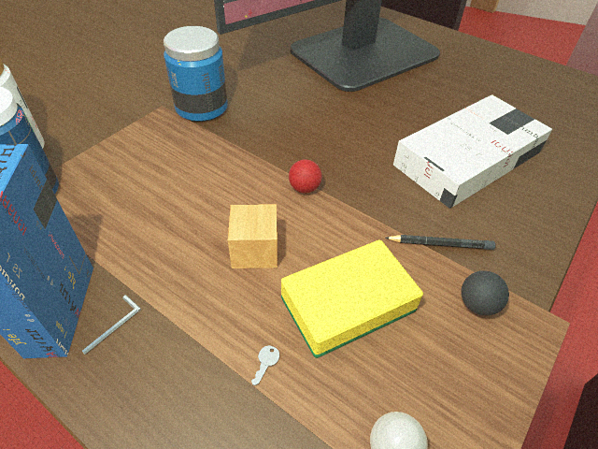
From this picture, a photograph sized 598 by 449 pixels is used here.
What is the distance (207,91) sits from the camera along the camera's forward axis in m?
0.604

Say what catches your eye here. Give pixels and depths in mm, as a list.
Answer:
- cube (252, 236): 443 mm
- sponge (348, 296): 417 mm

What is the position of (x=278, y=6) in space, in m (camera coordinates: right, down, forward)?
(-0.027, -0.298, 0.620)

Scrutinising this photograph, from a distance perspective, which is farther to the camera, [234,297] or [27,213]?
[234,297]

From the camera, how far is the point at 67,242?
41.3cm

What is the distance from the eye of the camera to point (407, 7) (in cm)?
223.3

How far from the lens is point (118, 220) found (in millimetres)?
515

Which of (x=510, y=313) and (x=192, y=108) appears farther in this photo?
(x=192, y=108)

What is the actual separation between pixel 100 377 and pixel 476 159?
46.2 cm

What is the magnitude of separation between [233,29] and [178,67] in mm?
92

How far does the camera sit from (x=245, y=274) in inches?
18.51

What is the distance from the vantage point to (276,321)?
43.5 cm

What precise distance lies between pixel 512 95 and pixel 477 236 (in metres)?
0.317

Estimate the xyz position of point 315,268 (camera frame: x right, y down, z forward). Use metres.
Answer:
(0.016, 0.043, 0.437)

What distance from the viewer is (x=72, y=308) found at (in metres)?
0.419

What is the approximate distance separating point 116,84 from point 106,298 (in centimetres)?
39.4

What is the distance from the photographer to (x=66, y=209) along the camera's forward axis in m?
0.524

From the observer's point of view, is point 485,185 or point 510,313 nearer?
point 510,313
